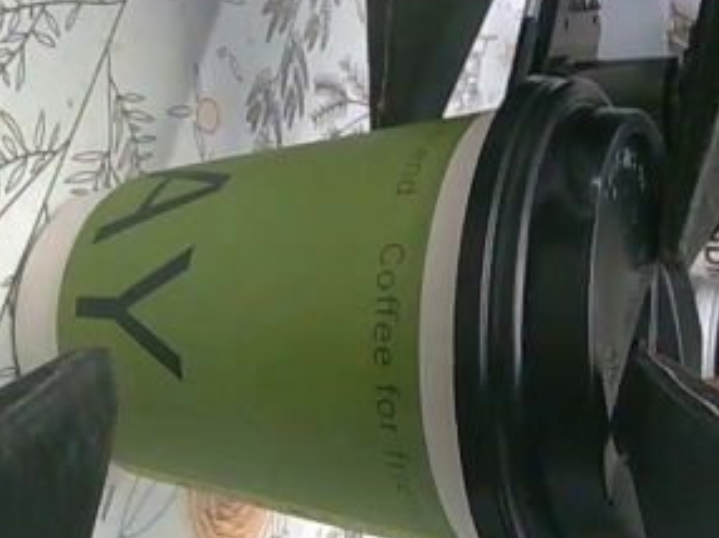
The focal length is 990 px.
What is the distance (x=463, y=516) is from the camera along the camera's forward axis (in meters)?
0.146

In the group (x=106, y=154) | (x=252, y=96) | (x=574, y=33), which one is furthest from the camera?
(x=574, y=33)

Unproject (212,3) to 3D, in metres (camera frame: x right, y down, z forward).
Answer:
(-0.038, -0.069, 0.257)

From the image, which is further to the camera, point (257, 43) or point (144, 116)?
point (257, 43)

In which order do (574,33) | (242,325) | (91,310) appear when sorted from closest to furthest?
(242,325), (91,310), (574,33)

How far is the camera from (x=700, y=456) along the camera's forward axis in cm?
11.3

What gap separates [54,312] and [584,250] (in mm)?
116

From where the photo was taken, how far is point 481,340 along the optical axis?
0.137 meters

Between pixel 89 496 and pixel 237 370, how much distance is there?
3.4cm

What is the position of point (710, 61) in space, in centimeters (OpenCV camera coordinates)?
(6.1, -3.6, 17.0)

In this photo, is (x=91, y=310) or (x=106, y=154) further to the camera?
(x=106, y=154)

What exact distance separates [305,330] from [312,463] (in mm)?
22

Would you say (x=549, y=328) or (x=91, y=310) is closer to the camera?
(x=549, y=328)

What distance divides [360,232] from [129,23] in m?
0.105

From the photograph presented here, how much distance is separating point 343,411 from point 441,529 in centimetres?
2.3

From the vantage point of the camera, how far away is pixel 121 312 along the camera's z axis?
0.596 feet

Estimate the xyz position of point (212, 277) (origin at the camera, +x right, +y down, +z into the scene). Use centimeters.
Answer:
(-2.5, 0.1, 17.1)

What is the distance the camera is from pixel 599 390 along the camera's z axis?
0.141 meters

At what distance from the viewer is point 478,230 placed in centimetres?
14.2

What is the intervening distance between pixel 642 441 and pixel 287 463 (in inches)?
2.32

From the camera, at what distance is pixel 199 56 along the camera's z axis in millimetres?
252

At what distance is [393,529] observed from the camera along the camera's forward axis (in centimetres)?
16.1

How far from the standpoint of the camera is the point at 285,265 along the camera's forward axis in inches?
6.36
